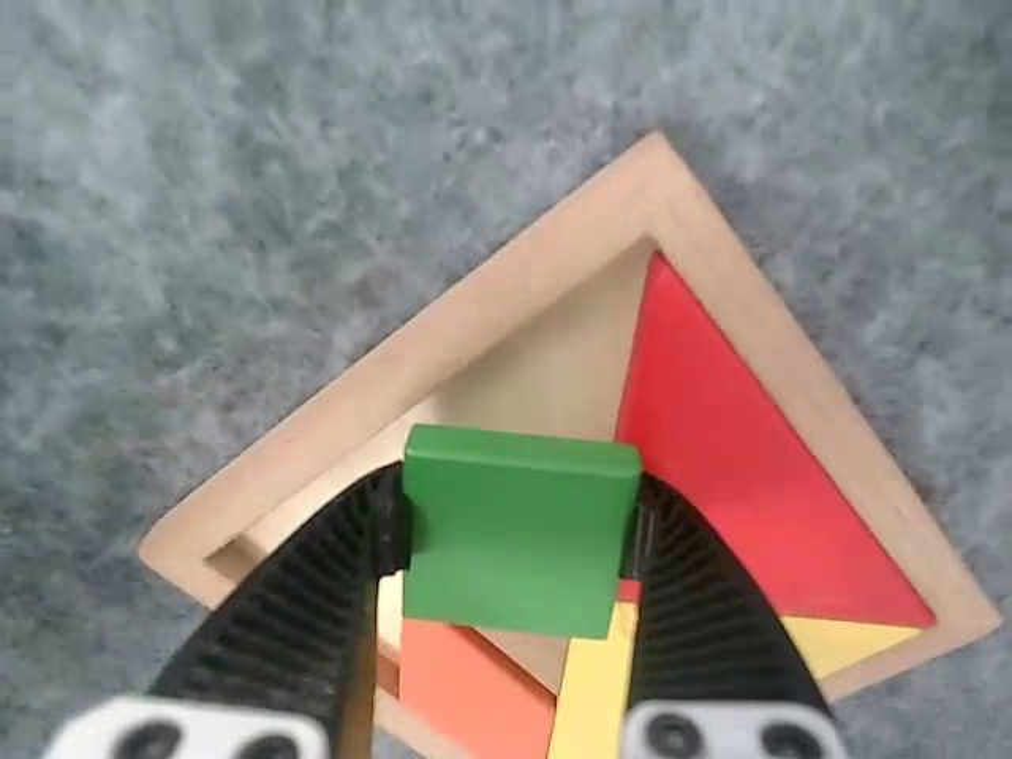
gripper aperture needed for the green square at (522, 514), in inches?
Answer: 1.4 in
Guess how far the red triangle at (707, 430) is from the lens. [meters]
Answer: 0.124 m
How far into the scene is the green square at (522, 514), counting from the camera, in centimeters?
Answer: 11.6 cm
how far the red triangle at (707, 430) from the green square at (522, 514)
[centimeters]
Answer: 3.5 cm
